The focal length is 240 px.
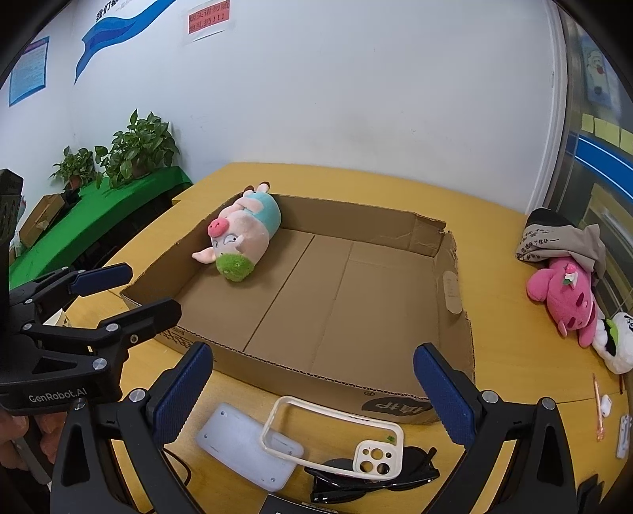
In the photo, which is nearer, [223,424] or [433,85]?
[223,424]

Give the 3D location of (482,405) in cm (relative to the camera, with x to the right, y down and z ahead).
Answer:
(5.9, 4.6, 5.9)

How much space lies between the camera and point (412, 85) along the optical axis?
0.58m

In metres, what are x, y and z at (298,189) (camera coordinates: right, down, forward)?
(-0.041, -0.249, 0.698)

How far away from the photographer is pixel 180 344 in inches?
10.43

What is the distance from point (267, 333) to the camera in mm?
322

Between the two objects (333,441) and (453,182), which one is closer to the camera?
(333,441)

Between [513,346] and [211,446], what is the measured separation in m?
0.46

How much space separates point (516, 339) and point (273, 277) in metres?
0.44

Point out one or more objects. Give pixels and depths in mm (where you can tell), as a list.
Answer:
- white plate [247, 445]: 195 mm
- pink plush [568, 294]
- pen [597, 407]
- pig plush [241, 239]: 359 mm
- panda plush [616, 344]
- folded cloth [561, 237]

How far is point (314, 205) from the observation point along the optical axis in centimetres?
47.2

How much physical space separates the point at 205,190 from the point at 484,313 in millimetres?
842

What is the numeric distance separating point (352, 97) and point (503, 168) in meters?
0.62

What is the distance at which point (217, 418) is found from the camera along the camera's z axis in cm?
21.6

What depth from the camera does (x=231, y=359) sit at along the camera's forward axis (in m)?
0.23

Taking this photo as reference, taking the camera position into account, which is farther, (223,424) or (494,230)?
(494,230)

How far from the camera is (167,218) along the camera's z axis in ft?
1.95

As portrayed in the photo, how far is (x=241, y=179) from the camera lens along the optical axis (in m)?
0.79
